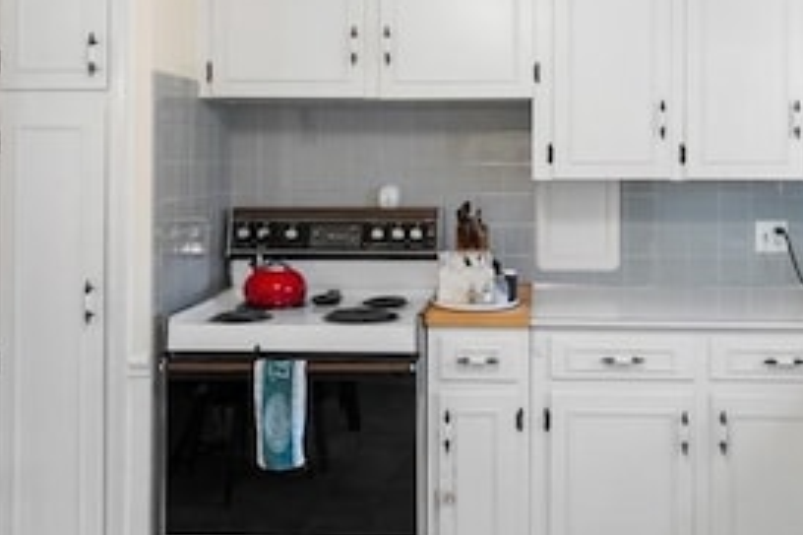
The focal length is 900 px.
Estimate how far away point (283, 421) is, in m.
2.57
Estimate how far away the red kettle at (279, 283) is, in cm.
291.4
